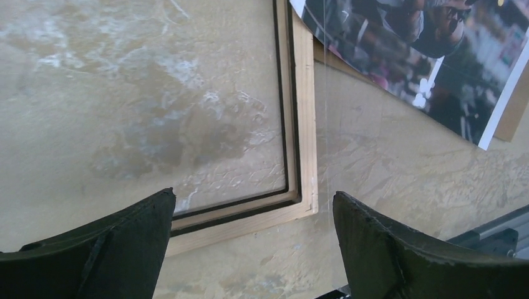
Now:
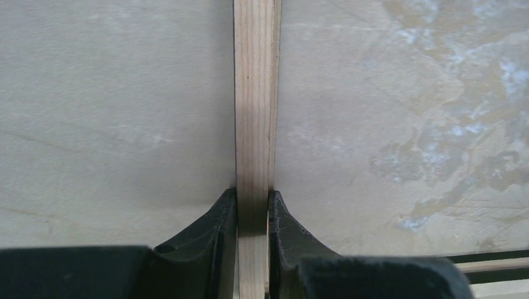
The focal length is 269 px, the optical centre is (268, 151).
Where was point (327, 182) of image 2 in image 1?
[58, 198]
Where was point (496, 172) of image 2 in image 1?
[223, 144]
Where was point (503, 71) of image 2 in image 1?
[165, 67]
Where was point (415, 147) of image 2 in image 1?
[126, 145]
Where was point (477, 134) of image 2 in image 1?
[179, 119]
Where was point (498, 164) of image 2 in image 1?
[219, 137]
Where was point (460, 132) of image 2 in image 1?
[161, 122]
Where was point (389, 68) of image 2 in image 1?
[53, 91]
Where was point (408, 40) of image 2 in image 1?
[56, 65]
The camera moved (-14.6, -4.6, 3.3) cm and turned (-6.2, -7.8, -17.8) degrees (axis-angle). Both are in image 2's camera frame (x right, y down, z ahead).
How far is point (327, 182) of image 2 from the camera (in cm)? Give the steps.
In image 1: (58, 198)
Lens distortion: small
Corrected for the turn = (58, 198) rotated by (6.2, 7.8, 17.8) degrees = (112, 111)
Disparity in x = 112 - 327 = -215 px
Pixels from centre = 112 - 268 = -156 px
Depth = (focal length * move right - pixels from centre * move ahead) / disparity = (269 * (-14.6) - (-156) * 3.3) / (-215) = (-3927.4 - (-514.8)) / (-215) = -3412.6 / (-215) = 15.9 cm
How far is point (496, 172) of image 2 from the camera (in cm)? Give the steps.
In image 1: (223, 144)
Lens distortion: small
Corrected for the turn = (223, 144) rotated by (6.2, 7.8, 17.8) degrees = (268, 108)
Disparity in x = 268 - 496 = -228 px
Pixels from centre = 268 - 268 = 0 px
Depth = (focal length * move right - pixels from centre * move ahead) / disparity = (269 * (-14.6) - 0 * 3.3) / (-228) = (-3927.4 - 0) / (-228) = -3927.4 / (-228) = 17.2 cm
